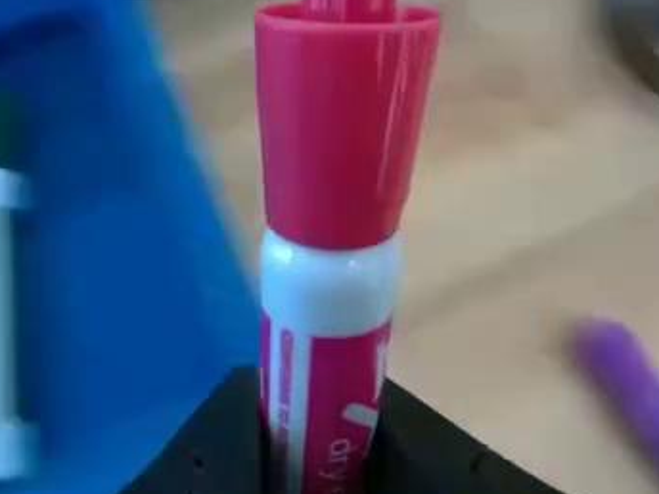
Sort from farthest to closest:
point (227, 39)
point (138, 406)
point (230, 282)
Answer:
1. point (227, 39)
2. point (138, 406)
3. point (230, 282)

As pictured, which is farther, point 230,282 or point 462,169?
point 462,169

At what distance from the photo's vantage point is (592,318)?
0.766 ft

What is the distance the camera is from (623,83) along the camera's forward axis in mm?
246

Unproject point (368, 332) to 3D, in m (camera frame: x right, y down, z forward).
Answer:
(0.004, 0.009, 0.065)

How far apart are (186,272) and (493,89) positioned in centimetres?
12.8

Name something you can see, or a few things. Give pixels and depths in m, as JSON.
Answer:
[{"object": "red cap", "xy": [345, 131], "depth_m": 0.055}]

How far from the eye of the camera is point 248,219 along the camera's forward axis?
208 mm

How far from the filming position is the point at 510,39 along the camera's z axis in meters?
0.238

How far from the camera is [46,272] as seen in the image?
0.190 m

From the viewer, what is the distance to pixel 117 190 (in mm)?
198

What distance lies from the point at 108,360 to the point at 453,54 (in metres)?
0.160

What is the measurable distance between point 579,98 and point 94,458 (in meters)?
0.212

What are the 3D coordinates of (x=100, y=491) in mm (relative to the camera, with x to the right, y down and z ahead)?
(-73, 78, 186)

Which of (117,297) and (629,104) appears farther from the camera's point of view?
(629,104)

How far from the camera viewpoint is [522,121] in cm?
23.5

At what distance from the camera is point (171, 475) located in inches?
2.57

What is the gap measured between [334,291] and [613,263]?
0.669ft
